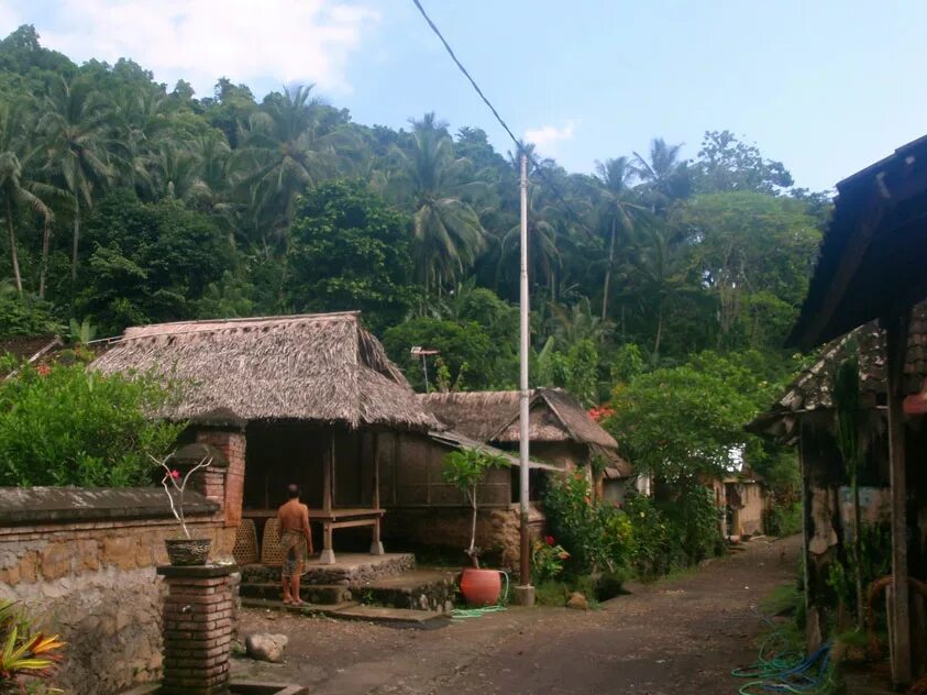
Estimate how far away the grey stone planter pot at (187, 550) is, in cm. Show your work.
Edges: (166, 552), (210, 551)
True span ≈ 30.4 cm
Span in pixels = sqrt((210 - 166)^2 + (552 - 551)^2) = 44 px
Focal length ≈ 900 px
Distance from the camera = focal length * true span / span in pixels = 900 * 30.4 / 44 = 621.8 cm
